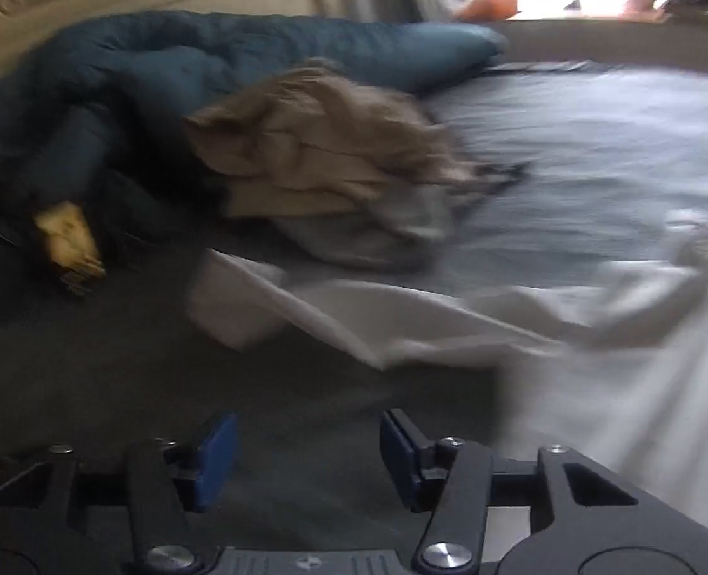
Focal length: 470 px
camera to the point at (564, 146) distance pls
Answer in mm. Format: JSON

{"estimate_mm": 702}

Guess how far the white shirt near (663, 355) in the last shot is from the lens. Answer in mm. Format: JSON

{"estimate_mm": 308}

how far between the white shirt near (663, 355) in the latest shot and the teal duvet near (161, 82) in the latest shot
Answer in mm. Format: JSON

{"estimate_mm": 850}

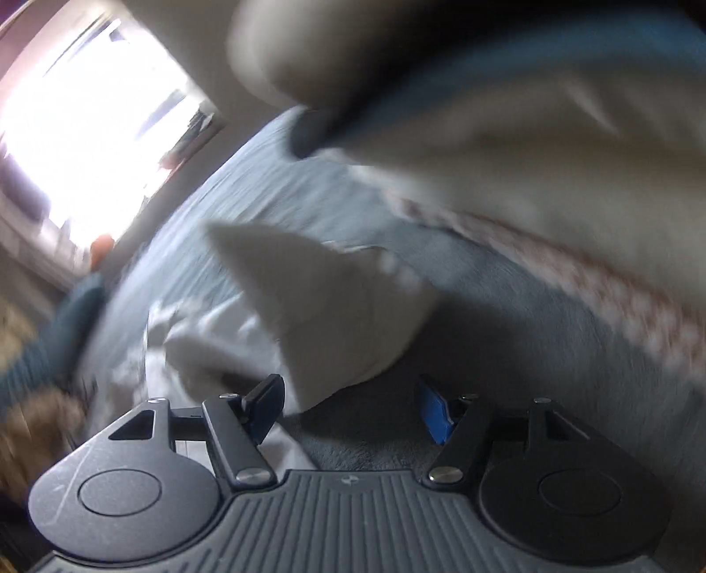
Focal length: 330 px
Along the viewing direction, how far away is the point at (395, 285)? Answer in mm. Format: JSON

{"estimate_mm": 190}

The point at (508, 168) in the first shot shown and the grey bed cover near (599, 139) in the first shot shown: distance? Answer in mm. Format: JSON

{"estimate_mm": 210}

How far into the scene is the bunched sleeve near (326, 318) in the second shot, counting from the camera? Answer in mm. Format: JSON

{"estimate_mm": 190}

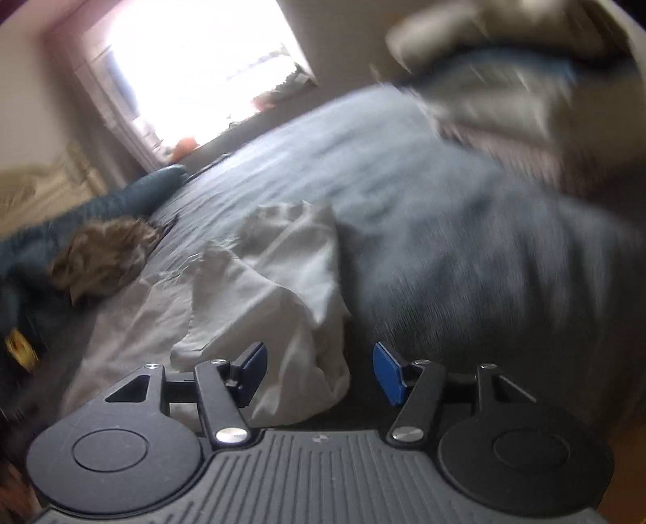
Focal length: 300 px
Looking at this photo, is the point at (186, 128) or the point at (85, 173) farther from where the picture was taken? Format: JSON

{"estimate": "point at (186, 128)"}

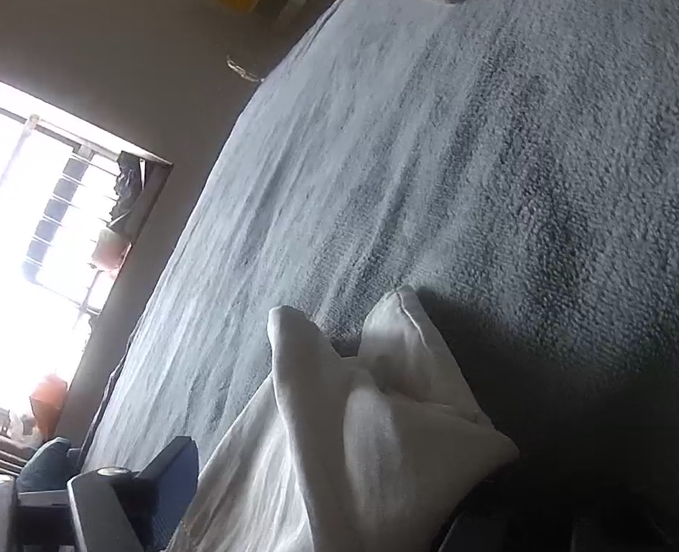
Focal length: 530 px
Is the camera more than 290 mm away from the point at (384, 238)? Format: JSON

{"estimate": false}

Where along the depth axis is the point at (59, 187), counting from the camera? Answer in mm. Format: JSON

{"estimate_mm": 2594}

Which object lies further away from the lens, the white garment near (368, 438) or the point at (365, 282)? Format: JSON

{"estimate": "point at (365, 282)"}

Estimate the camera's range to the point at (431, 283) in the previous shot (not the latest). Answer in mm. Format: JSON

{"estimate_mm": 218}

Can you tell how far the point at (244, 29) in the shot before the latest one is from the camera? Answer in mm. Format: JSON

{"estimate_mm": 2115}

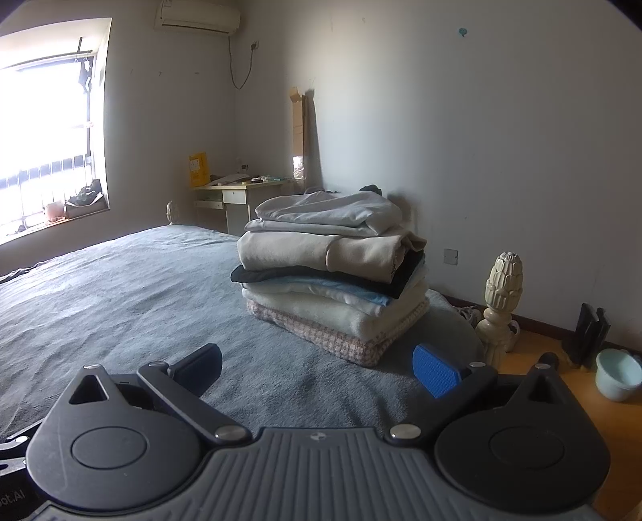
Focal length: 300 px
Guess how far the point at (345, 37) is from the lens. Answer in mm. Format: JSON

{"estimate_mm": 1460}

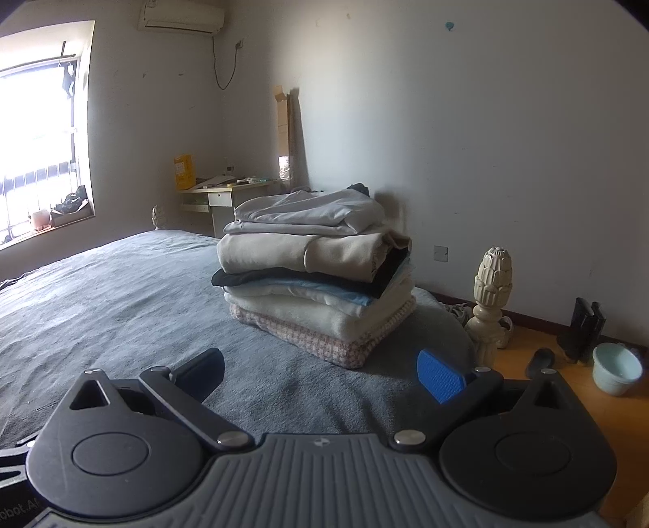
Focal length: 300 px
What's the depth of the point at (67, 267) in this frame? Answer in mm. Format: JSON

{"estimate_mm": 1015}

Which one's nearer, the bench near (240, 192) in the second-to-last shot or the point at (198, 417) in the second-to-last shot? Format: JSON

{"estimate": "point at (198, 417) in the second-to-last shot"}

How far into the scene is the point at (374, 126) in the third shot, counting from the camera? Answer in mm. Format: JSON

{"estimate_mm": 636}

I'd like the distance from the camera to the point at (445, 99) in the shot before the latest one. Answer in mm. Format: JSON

{"estimate_mm": 1255}

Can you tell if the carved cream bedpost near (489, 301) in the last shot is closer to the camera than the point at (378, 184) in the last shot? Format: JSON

{"estimate": true}

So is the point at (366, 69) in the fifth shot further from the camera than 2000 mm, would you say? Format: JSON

{"estimate": false}

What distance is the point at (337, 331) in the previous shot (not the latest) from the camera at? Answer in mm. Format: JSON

{"estimate_mm": 432}

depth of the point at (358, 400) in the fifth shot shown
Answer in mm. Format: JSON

{"estimate_mm": 368}

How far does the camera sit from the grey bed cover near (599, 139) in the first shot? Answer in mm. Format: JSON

{"estimate_mm": 706}

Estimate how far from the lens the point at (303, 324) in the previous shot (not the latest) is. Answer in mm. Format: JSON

{"estimate_mm": 491}

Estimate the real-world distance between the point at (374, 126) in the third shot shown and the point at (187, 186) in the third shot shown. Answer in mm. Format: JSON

{"estimate_mm": 1139}

